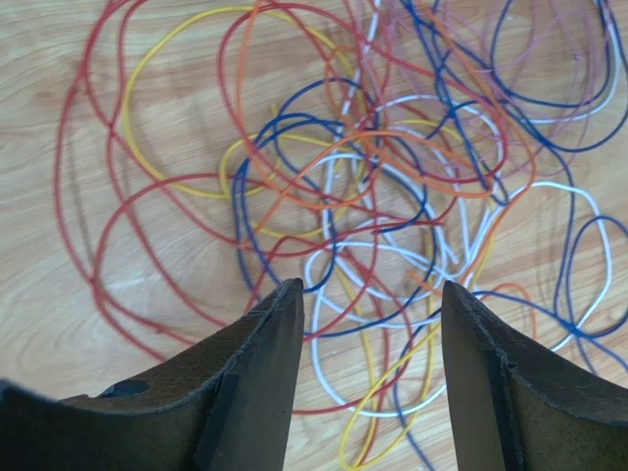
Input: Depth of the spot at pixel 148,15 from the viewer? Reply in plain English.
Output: From the viewpoint of this photo, the spot at pixel 148,15 is 9 inches away.
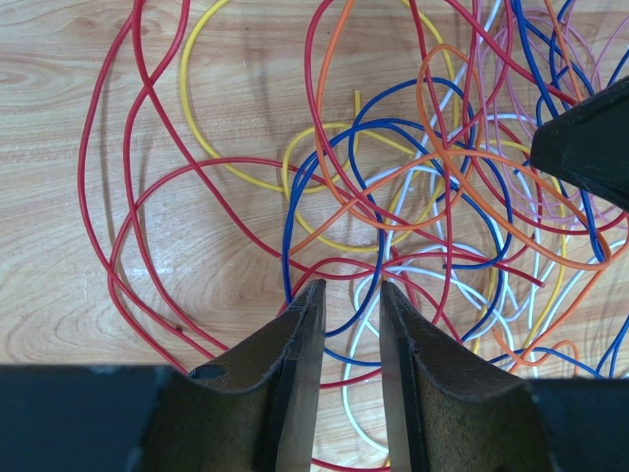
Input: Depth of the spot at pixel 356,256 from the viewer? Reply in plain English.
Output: From the viewpoint of this photo, the spot at pixel 356,256 is 7 inches away.
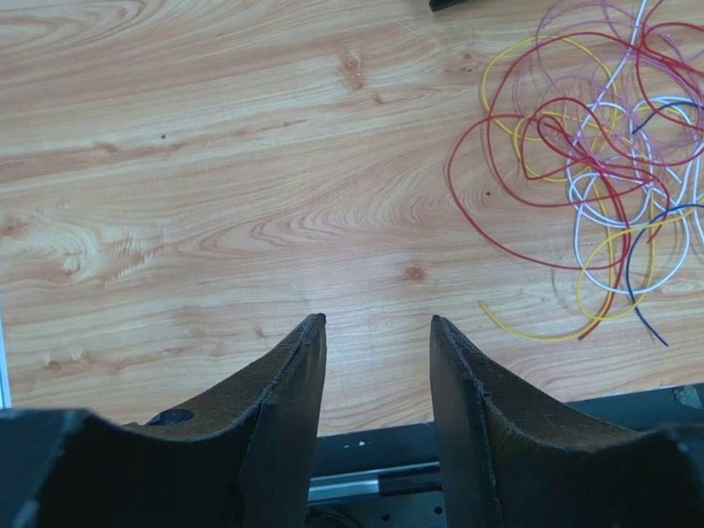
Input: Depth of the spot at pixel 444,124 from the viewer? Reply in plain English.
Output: From the viewpoint of this photo, the spot at pixel 444,124 is 15 inches away.
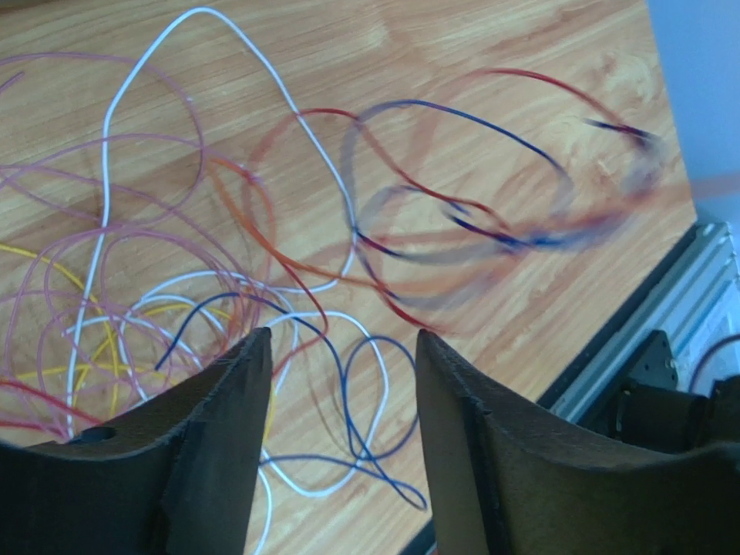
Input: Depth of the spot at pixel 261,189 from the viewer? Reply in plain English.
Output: From the viewpoint of this photo, the spot at pixel 261,189 is 10 inches away.
